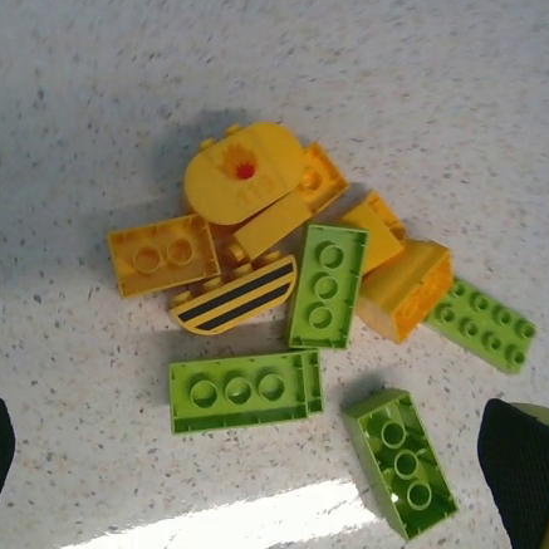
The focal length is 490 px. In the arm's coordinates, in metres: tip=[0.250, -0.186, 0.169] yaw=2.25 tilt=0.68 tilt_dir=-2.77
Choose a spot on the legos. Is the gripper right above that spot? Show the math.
Legos: at (327, 278)
Where the gripper would land: (177, 370)
Gap right in the picture ~ 0.073 m
Gap up in the picture ~ 0.044 m
Picture right, in the arm's axes = (cos(yaw), sin(yaw)) = (cos(2.25), sin(2.25)) = (-0.628, 0.778)
Picture up, in the arm's axes = (-sin(yaw), cos(yaw)) = (-0.778, -0.628)
Move = gap right * picture right + gap up * picture up = 0.073 * (-0.628, 0.778) + 0.044 * (-0.778, -0.628) = (-0.080, 0.029) m
Target = tip + move = (0.250, -0.186) + (-0.080, 0.029) = (0.170, -0.157) m
Length of the move = sqrt((-0.080)**2 + 0.029**2) = 0.085 m
Lined up (within 0.02 m)? 0.085 >= 0.02, so no
